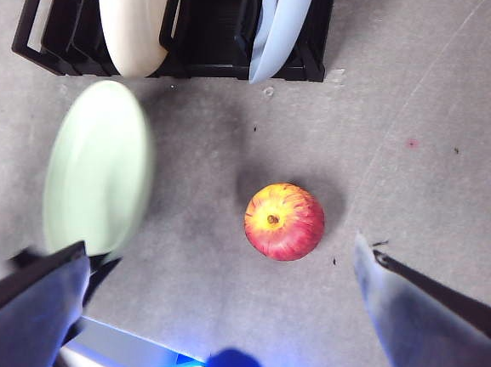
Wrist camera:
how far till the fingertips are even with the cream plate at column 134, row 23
about 25.8 cm
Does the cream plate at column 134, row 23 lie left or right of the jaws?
left
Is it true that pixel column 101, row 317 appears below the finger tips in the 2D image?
yes
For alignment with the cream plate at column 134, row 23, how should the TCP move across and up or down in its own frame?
8.1 cm to the left; 7.7 cm up
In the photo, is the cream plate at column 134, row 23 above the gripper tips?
yes
